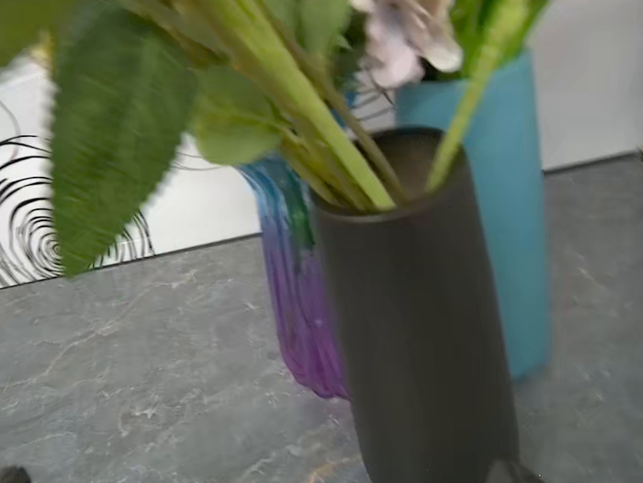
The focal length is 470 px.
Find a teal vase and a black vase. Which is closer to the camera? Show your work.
Teal vase: at (501, 141), depth ≈ 25.2 cm
Black vase: at (408, 272), depth ≈ 19.9 cm
Comparison: 19.9 < 25.2
Closer to the camera: black vase
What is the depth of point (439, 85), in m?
0.24
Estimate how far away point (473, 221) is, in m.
0.20
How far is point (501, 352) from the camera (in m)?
0.24
